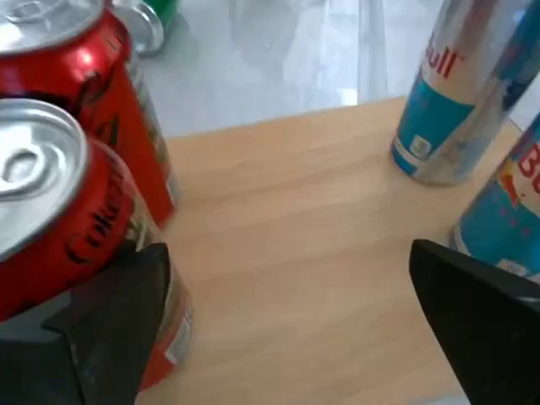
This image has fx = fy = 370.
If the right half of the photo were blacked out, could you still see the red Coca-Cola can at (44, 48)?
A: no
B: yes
B

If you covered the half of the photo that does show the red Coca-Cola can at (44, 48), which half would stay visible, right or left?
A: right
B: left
A

